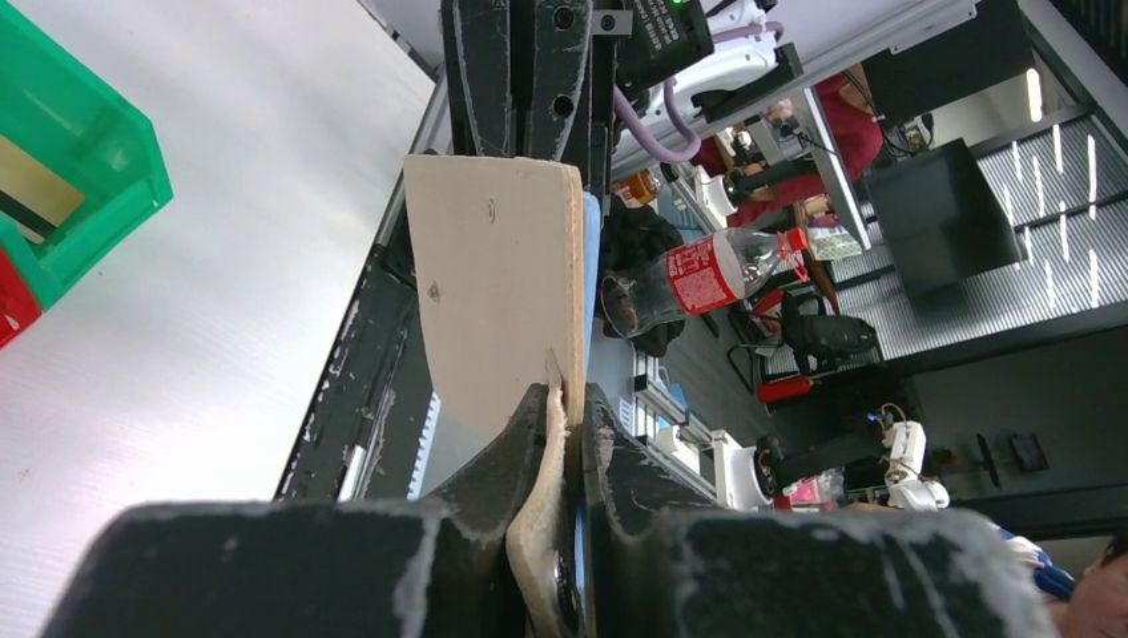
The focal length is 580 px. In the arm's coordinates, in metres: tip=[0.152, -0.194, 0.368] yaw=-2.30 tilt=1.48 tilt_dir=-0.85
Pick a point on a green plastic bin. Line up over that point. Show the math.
Green plastic bin: pixel (72, 122)
Spot straight below the gripper: (94, 547)
Gap right in the image ~ -0.109 m
Gap up in the image ~ 0.242 m
Image right, in the arm's axes = (cos(yaw), sin(yaw)) = (cos(-2.30), sin(-2.30)) = (-0.666, -0.746)
Image up, in the arm's axes = (-sin(yaw), cos(yaw)) = (0.746, -0.666)
Move = gap right * image right + gap up * image up = -0.109 * (-0.666, -0.746) + 0.242 * (0.746, -0.666) = (0.253, -0.080) m
Target = tip + move = (0.152, -0.194) + (0.253, -0.080) = (0.405, -0.274) m
Distance to move = sqrt(0.253**2 + (-0.080)**2) = 0.265 m
Already lined up (within 0.02 m)? 0.265 >= 0.02, so no
